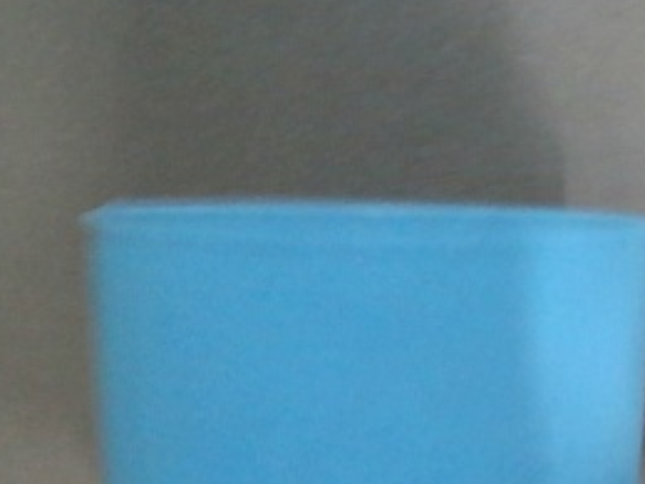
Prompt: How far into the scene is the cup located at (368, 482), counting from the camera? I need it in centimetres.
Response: 12.3 centimetres

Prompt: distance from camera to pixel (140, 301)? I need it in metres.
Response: 0.133 metres

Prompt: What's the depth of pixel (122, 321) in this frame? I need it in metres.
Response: 0.136 metres

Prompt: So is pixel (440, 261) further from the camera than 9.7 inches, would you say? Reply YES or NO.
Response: NO

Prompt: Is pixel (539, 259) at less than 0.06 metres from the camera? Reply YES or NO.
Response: NO

